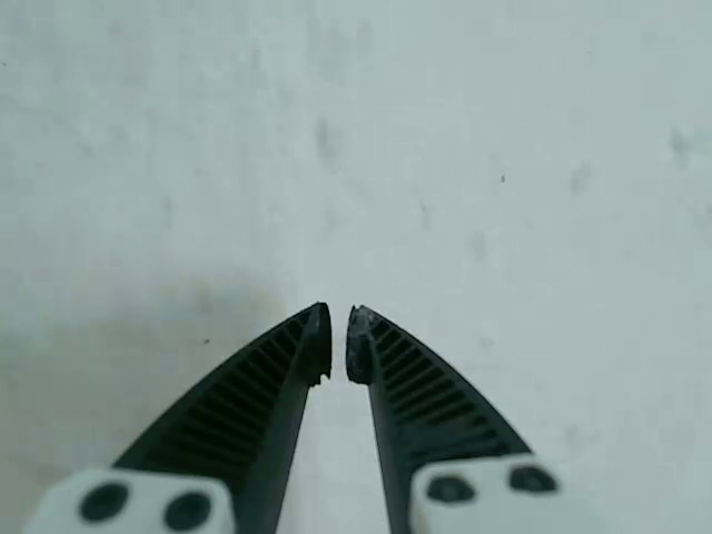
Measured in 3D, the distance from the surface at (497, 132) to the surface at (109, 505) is 7 inches.
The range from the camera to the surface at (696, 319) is 8 inches.
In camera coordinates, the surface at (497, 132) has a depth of 7 inches.
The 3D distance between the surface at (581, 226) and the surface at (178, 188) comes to 6 inches.
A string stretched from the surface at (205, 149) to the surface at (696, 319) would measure 8 inches.
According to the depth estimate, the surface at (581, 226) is 8 inches from the camera.
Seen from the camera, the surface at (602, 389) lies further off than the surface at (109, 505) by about 5 inches.
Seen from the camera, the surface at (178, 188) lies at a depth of 6 inches.
